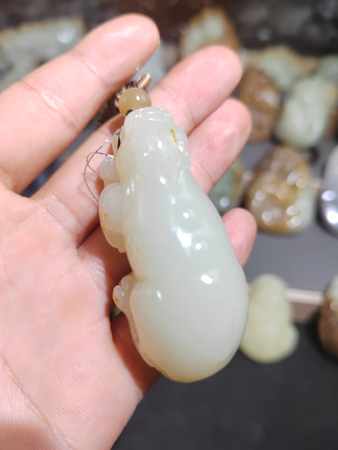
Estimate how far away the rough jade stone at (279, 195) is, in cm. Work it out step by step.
Opposite edges: (279, 146), (279, 233)
True span ~ 8.3 cm
Apparent span = 233 - 146 = 87 px
Focal length ~ 350 px
Distance = focal length * true span / apparent span = 350 * 8.3 / 87 = 33.4 cm
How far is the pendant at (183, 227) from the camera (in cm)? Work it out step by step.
Opposite edges: (124, 118), (223, 366)
True span ~ 7.6 cm
Apparent span = sqrt((223 - 124)**2 + (366 - 118)**2) = 267 px
Distance = focal length * true span / apparent span = 350 * 7.6 / 267 = 10.0 cm
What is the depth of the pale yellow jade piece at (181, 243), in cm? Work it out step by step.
Opposite edges: (124, 118), (226, 364)
True span ~ 7.6 cm
Apparent span = sqrt((226 - 124)**2 + (364 - 118)**2) = 266 px
Distance = focal length * true span / apparent span = 350 * 7.6 / 266 = 10.0 cm
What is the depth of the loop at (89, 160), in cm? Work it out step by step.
Opposite edges: (119, 131), (95, 200)
True span ~ 2.1 cm
Apparent span = sqrt((119 - 95)**2 + (200 - 131)**2) = 73 px
Distance = focal length * true span / apparent span = 350 * 2.1 / 73 = 10.1 cm
